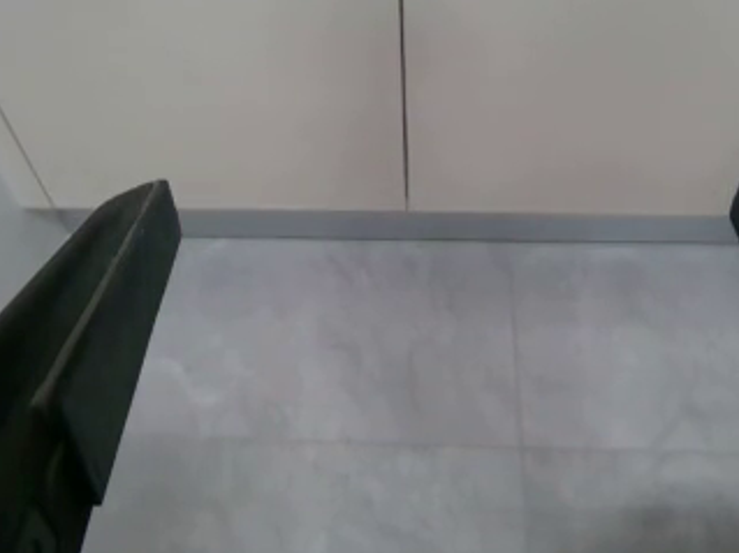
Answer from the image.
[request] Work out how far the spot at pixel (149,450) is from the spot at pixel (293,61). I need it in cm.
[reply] around 45 centimeters
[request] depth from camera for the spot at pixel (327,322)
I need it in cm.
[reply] around 93 centimeters
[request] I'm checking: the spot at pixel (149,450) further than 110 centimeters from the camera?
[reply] no
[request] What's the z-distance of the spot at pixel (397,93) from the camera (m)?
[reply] around 0.73 meters
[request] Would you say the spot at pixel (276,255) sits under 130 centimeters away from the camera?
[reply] yes
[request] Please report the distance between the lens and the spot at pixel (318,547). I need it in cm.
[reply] around 78 centimeters
